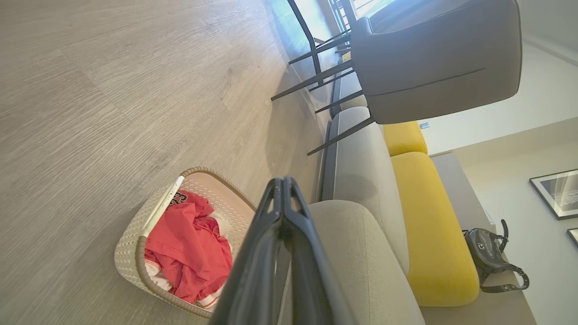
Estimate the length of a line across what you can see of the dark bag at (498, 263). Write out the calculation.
Actual size ≈ 42.7 cm
Opposite edges: (488, 230), (507, 291)
Size in pixels = √((507 - 488)² + (291 - 230)²) = 64 px
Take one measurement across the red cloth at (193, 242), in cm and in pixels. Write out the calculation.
Actual size ≈ 15.3 cm
Opposite edges: (161, 266), (218, 226)
Size in pixels = √((218 - 161)² + (266 - 226)²) = 70 px
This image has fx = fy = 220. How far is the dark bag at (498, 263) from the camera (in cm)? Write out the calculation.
Distance = focal length × actual size / size in pixels = 220 × 42.7 / 64 = 146.8 cm
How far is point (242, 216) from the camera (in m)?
0.55
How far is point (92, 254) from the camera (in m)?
0.36
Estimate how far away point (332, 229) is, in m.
0.67
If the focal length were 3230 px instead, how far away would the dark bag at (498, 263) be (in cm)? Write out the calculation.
Distance = focal length × actual size / size in pixels = 3230 × 42.7 / 64 = 2155.0 cm
